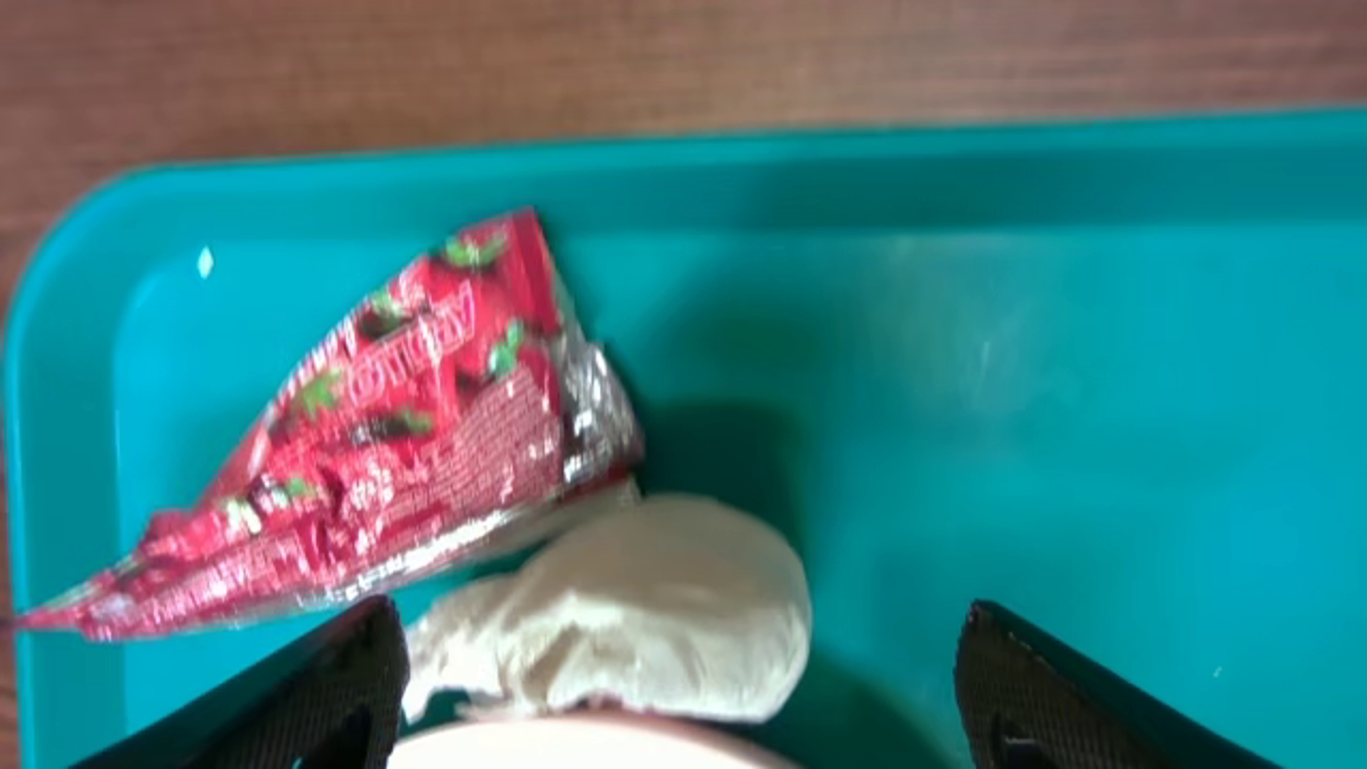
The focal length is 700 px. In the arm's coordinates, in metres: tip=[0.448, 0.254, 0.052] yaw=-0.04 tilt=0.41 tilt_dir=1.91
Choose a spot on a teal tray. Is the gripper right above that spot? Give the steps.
Teal tray: pixel (985, 340)
Going straight down, the gripper lands at: (705, 564)
Gap right in the image ≈ 0.053 m
Gap up in the image ≈ 0.041 m
Image right, in the arm's axes = (cos(yaw), sin(yaw)) = (cos(-0.04), sin(-0.04)) = (0.999, -0.040)
Image up, in the arm's axes = (-sin(yaw), cos(yaw)) = (0.040, 0.999)
Move = gap right × image right + gap up × image up = 0.053 × (0.999, -0.040) + 0.041 × (0.040, 0.999) = (0.055, 0.039) m
Goal = tip + move = (0.448, 0.254) + (0.055, 0.039) = (0.503, 0.293) m
Length of the move = √(0.055² + 0.039²) = 0.067 m
Lined up (within 0.02 m)? 0.067 ≥ 0.02, so no
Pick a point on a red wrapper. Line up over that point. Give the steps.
Red wrapper: pixel (449, 417)
Going straight down, the gripper lands at: (705, 564)
Gap right in the image ≈ -0.053 m
Gap up in the image ≈ 0.025 m
Image right, in the arm's axes = (cos(yaw), sin(yaw)) = (cos(-0.04), sin(-0.04)) = (0.999, -0.040)
Image up, in the arm's axes = (-sin(yaw), cos(yaw)) = (0.040, 0.999)
Move = gap right × image right + gap up × image up = -0.053 × (0.999, -0.040) + 0.025 × (0.040, 0.999) = (-0.052, 0.027) m
Goal = tip + move = (0.448, 0.254) + (-0.052, 0.027) = (0.396, 0.281) m
Length of the move = √((-0.052)² + 0.027²) = 0.059 m
Lined up before the move (within 0.02 m)? 0.059 ≥ 0.02, so no
